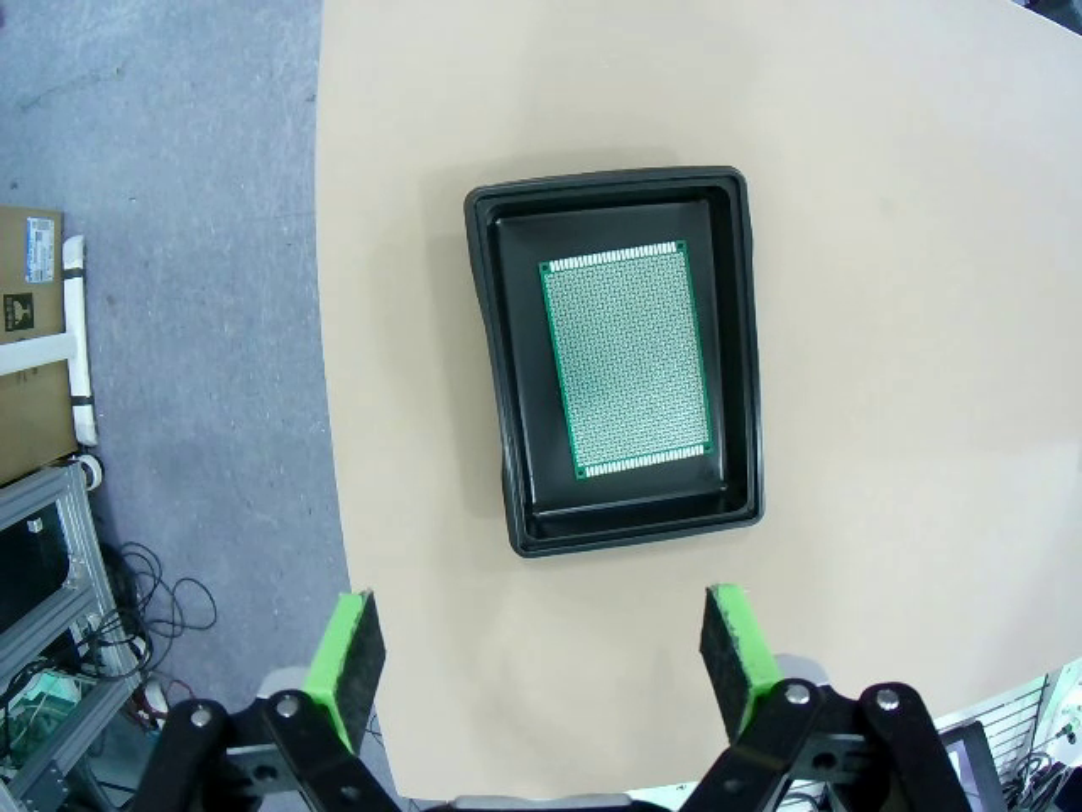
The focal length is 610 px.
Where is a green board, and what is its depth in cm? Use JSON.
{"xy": [617, 305], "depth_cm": 31.9}
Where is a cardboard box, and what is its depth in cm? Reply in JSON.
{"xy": [36, 396], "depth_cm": 102.6}
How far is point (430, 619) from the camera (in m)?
0.356
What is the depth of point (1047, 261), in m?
0.326
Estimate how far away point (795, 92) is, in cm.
29.9
